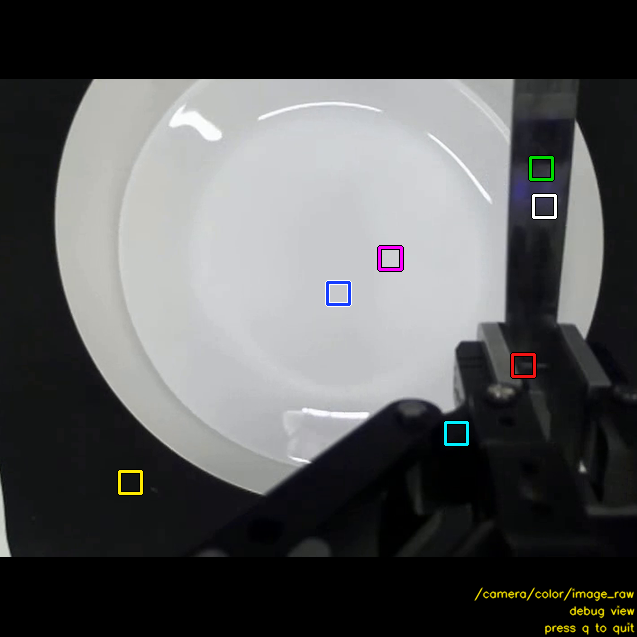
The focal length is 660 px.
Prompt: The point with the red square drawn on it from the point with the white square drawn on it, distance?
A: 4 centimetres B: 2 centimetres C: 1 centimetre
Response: A: 4 centimetres

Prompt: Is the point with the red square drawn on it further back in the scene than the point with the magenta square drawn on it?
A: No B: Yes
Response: A: No

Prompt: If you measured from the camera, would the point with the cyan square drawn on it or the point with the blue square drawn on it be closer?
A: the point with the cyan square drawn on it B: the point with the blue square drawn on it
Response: A: the point with the cyan square drawn on it

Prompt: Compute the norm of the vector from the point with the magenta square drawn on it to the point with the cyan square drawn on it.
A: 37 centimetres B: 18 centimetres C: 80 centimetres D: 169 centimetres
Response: B: 18 centimetres

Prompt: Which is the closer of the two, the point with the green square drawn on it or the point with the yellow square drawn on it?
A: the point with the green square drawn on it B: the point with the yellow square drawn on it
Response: A: the point with the green square drawn on it

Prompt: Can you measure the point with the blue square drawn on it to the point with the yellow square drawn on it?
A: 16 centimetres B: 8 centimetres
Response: A: 16 centimetres

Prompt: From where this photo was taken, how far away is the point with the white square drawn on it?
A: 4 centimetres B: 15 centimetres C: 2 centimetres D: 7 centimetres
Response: B: 15 centimetres

